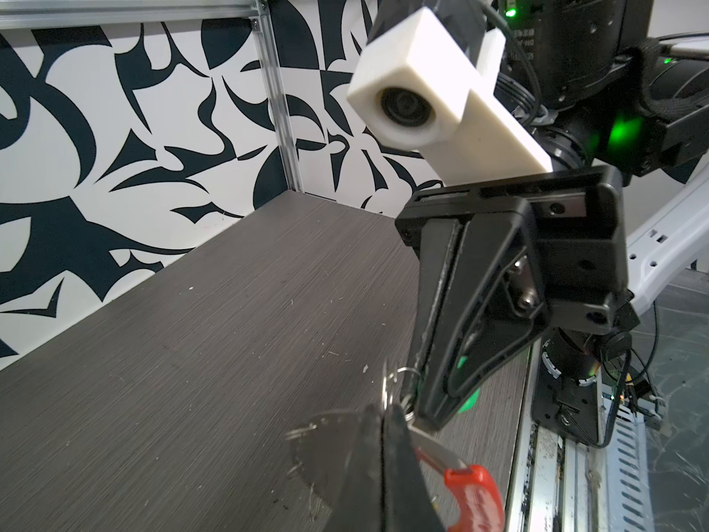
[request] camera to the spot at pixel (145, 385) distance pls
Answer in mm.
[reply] The spot at pixel (145, 385) has a depth from the camera of 464 millimetres.
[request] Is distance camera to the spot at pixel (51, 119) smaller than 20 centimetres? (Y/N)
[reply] N
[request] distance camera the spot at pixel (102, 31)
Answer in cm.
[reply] The range from the camera to the spot at pixel (102, 31) is 52.3 centimetres.
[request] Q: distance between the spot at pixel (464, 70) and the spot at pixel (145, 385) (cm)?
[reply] As the crow flies, the spot at pixel (464, 70) to the spot at pixel (145, 385) is 54.7 centimetres.
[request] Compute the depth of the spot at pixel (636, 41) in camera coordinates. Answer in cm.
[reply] The estimated depth of the spot at pixel (636, 41) from the camera is 14.0 centimetres.
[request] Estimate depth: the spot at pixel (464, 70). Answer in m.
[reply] The spot at pixel (464, 70) has a depth from the camera of 0.089 metres.
